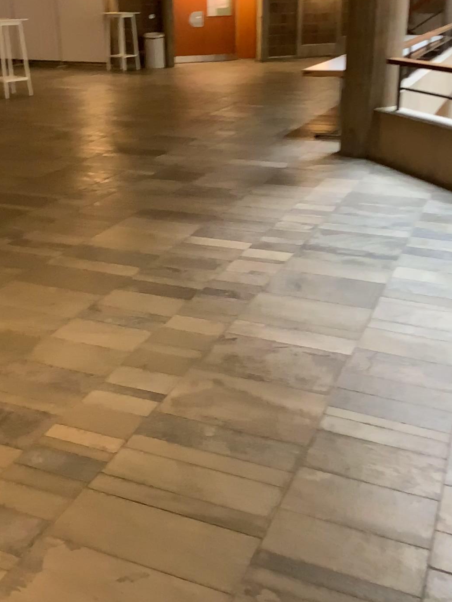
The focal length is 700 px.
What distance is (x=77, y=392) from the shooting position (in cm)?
281

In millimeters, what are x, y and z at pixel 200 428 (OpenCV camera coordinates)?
(-96, 464, 2581)

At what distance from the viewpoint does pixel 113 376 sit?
2.92 metres

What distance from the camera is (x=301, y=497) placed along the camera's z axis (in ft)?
7.35

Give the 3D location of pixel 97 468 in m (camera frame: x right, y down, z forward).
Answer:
(-0.43, 0.56, 2.37)

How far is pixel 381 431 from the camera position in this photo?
2554mm

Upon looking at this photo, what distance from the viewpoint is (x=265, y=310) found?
3.49m

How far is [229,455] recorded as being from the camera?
2439mm

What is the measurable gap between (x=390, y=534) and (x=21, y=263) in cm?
279

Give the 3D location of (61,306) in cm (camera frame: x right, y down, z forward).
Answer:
(-84, 3, 355)

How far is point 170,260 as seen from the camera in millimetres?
4116

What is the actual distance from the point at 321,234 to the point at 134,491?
265cm

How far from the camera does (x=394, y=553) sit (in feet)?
6.66

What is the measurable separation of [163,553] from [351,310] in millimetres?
1795

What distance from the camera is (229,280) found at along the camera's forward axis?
3.83 m
